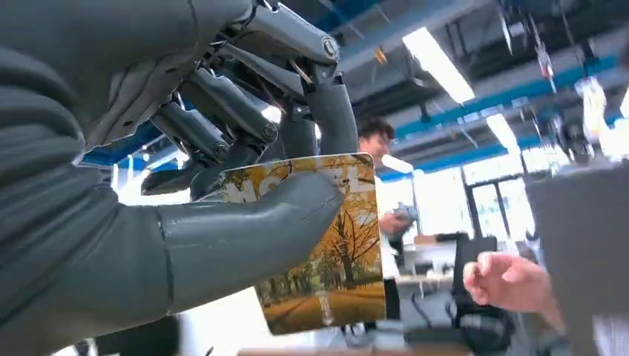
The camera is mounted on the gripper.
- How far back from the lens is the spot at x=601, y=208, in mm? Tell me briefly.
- Seen from the camera, the spot at x=601, y=208 lies at a depth of 172 mm.
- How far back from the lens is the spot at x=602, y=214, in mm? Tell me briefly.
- Seen from the camera, the spot at x=602, y=214 lies at a depth of 172 mm.
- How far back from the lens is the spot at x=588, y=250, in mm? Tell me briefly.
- Seen from the camera, the spot at x=588, y=250 lies at a depth of 177 mm.
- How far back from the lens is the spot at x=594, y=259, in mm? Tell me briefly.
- Seen from the camera, the spot at x=594, y=259 lies at a depth of 176 mm.
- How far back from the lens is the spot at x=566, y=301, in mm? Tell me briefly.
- Seen from the camera, the spot at x=566, y=301 lies at a depth of 186 mm.
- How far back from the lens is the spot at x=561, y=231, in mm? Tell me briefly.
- Seen from the camera, the spot at x=561, y=231 lies at a depth of 183 mm.
